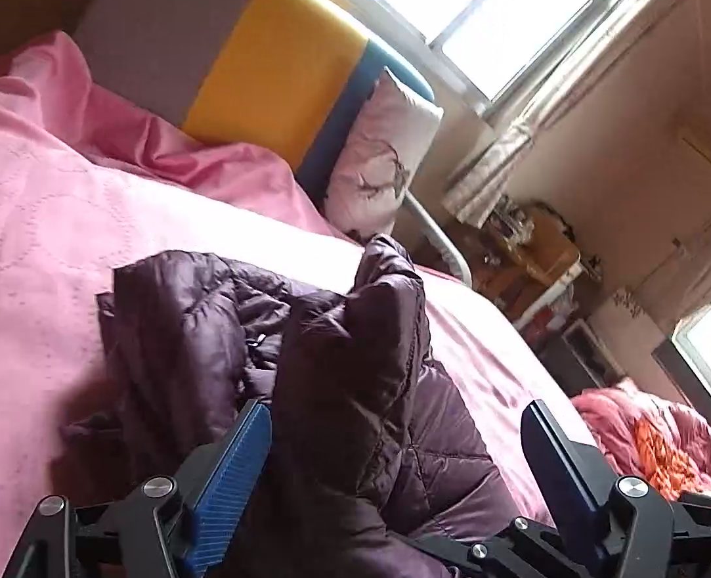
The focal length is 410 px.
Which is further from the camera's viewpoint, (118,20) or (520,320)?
(520,320)

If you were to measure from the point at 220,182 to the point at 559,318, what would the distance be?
2.46 m

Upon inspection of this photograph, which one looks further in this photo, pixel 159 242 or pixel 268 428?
pixel 159 242

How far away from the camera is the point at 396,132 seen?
3.685ft

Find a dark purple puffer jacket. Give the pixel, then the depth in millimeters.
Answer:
[345, 390], 123 millimeters

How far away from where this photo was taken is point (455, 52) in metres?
1.50

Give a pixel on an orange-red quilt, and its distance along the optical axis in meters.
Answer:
(653, 443), 1.051 meters

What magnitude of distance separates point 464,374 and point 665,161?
3184mm

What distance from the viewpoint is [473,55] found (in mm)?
1540

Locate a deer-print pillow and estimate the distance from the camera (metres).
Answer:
(390, 154), 1.149 metres

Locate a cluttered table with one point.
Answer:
[536, 253]

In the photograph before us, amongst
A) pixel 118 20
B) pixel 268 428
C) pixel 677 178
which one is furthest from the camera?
pixel 677 178

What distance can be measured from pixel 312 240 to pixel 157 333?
0.41 m

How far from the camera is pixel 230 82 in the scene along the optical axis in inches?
34.76

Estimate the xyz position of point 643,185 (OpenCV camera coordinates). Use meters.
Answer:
(2.259, -0.864, 2.561)

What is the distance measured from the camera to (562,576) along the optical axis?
0.12 m

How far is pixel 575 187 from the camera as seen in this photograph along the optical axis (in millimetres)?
2444

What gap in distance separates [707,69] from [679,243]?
1499 mm

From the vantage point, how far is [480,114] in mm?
1808

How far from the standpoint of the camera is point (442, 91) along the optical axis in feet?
5.12

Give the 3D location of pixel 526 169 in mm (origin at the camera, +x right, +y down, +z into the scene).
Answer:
(958, -697, 2098)
